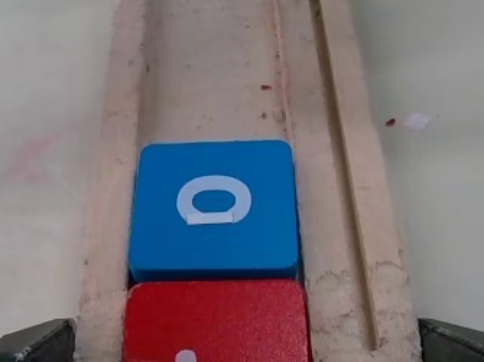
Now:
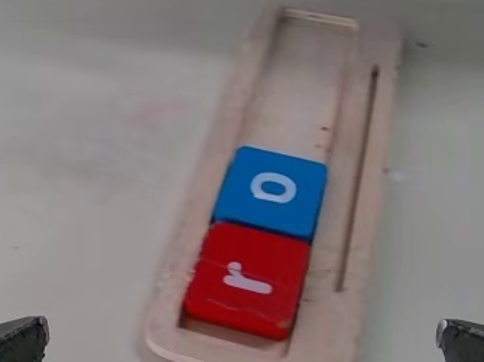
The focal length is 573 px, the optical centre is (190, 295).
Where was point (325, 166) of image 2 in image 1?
[285, 143]
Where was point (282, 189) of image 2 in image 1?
[229, 199]
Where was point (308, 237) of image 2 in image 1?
[294, 268]
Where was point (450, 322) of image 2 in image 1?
on the gripper
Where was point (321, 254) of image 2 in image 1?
[324, 291]
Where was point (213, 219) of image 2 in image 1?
[130, 280]
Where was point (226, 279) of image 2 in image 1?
out of view
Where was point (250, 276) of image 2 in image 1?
out of view
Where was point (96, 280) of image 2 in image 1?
out of view
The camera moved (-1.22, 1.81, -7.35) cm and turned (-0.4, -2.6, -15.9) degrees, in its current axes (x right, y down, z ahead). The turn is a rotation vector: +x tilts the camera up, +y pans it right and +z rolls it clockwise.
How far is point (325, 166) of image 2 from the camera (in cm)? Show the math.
In image 1: (285, 143)
Lens distortion: small
Corrected for the turn = (285, 143) rotated by (0.4, 2.6, 15.9) degrees = (351, 173)
Shift in x = 351 - 325 = 26 px
Pixels from centre = 351 - 190 = 161 px
Depth = (focal length * move right - pixels from centre * move ahead) / shift = (573 * (-1.22) - 161 * (-7.35)) / 26 = (-699.06 - (-1183.35)) / 26 = 484.29 / 26 = 18.6 cm
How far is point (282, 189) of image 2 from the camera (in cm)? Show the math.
In image 1: (229, 199)
Lens distortion: small
Corrected for the turn = (229, 199) rotated by (0.4, 2.6, 15.9) degrees = (281, 212)
Shift in y = 212 - 189 = 23 px
Pixels from centre = 212 - 295 = -83 px
Depth = (focal length * move down - pixels from centre * move ahead) / shift = (573 * 1.81 - (-83) * (-7.35)) / 23 = (1037.13 - 610.05) / 23 = 427.08 / 23 = 18.6 cm
